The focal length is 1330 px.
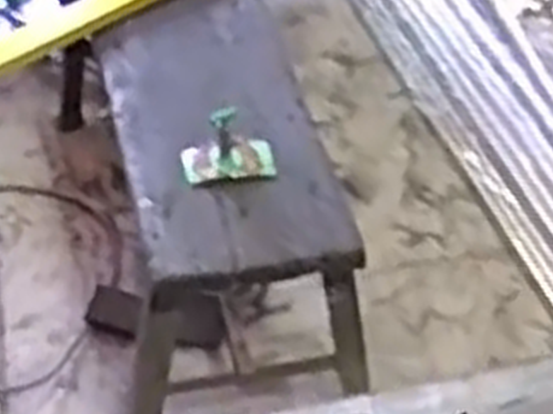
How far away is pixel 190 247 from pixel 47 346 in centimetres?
51.5

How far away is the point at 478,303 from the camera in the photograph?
2.128 meters

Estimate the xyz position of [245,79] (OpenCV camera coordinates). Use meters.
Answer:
(-0.043, -0.175, 1.836)

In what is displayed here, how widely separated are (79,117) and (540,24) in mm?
948

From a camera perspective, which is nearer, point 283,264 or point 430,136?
point 283,264

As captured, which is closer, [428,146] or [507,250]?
[507,250]

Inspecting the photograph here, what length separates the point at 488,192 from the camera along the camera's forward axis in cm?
233.1

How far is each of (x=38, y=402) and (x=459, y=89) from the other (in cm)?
102.9

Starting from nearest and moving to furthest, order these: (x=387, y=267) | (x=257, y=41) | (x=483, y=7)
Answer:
(x=257, y=41) → (x=387, y=267) → (x=483, y=7)

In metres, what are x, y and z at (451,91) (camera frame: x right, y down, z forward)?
(0.321, -0.213, 2.514)

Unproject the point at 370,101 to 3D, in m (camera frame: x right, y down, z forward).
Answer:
(0.174, -0.196, 2.519)

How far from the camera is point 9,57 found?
1899 millimetres

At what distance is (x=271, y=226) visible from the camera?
1.629 meters

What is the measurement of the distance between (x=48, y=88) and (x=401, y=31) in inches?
28.08

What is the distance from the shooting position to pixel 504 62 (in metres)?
2.617

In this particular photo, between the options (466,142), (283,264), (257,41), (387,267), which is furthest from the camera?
(466,142)

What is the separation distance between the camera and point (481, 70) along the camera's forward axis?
2581 millimetres

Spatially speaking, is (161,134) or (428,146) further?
(428,146)

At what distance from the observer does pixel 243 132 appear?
5.786 feet

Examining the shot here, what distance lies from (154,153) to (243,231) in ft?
0.610

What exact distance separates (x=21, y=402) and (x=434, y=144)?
91.7cm

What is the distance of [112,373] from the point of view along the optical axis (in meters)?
2.021

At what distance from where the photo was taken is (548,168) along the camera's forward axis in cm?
238.9
